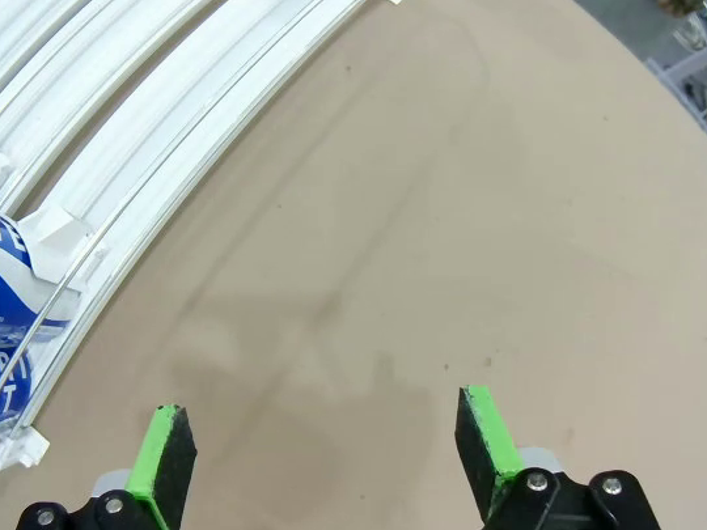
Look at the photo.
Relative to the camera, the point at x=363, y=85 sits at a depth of 0.274 metres.
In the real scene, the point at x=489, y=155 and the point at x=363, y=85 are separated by 0.088 metres, point to point.
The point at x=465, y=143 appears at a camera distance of 0.282 metres.
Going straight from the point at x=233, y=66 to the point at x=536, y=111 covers 0.199 metres.
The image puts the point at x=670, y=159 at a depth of 0.324 metres.
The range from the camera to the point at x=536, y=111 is 0.298 metres.
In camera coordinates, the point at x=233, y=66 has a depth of 0.252 metres.
